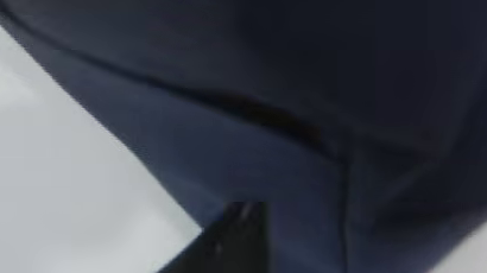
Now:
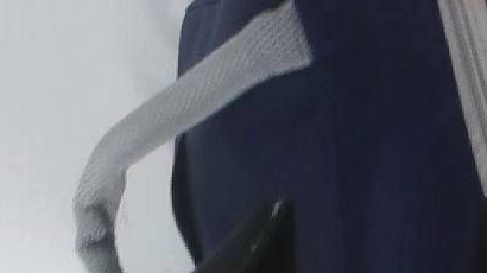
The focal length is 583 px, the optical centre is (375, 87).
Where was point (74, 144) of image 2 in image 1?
out of view
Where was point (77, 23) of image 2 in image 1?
out of view
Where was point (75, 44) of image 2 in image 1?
out of view
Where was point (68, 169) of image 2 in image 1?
out of view
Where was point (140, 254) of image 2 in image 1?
out of view
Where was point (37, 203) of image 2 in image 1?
out of view
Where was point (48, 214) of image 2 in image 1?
out of view
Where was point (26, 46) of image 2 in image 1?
out of view
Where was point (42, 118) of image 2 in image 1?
out of view
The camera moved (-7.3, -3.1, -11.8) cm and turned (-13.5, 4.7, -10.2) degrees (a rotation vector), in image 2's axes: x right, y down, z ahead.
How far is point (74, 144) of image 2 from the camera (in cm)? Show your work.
Match in image 1: out of view, so can't triangulate
Depth ≈ 34.4 cm
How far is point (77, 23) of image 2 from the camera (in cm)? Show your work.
Match in image 1: out of view, so can't triangulate
Depth ≈ 34.6 cm
